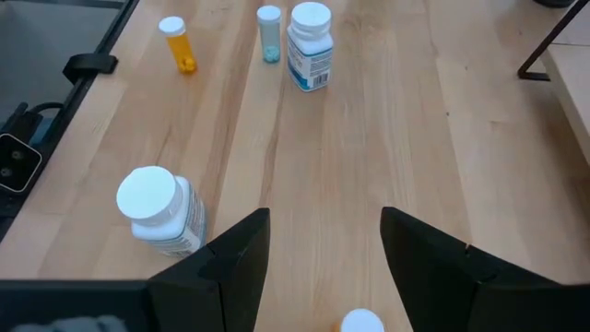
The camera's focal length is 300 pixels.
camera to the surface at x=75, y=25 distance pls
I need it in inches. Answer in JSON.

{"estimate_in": 16.6}

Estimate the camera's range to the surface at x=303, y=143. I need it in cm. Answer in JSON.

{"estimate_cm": 31.5}

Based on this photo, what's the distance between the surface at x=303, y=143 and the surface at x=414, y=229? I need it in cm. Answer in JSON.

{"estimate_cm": 23.6}

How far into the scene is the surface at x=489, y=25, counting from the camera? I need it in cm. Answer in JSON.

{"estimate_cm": 41.5}

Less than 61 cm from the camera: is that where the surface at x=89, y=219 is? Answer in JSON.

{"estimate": true}

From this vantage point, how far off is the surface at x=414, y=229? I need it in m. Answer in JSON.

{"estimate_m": 0.084}

